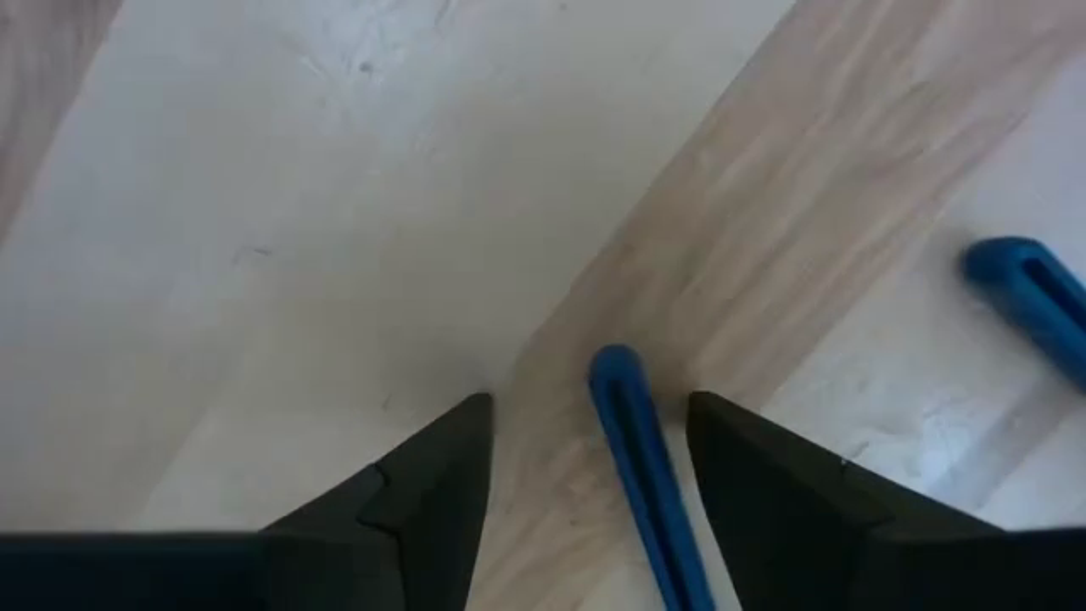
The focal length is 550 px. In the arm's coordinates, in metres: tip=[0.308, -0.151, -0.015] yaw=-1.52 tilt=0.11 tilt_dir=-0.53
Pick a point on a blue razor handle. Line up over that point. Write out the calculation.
Blue razor handle: pixel (642, 467)
Spot straight below the gripper: (597, 406)
Gap right in the image ≈ 0.009 m
Gap up in the image ≈ -0.013 m
Image right, in the arm's axes = (cos(yaw), sin(yaw)) = (cos(-1.52), sin(-1.52)) = (0.051, -0.999)
Image up, in the arm's axes = (-sin(yaw), cos(yaw)) = (0.999, 0.051)
Move = gap right · image right + gap up · image up = 0.009 · (0.051, -0.999) + (-0.013) · (0.999, 0.051) = (-0.013, -0.010) m
Target = tip + move = (0.308, -0.151) + (-0.013, -0.010) = (0.295, -0.161) m
Distance to move = √((-0.013)² + (-0.010)²) = 0.016 m
Lined up to begin with (within 0.02 m)? 0.016 < 0.02, so yes
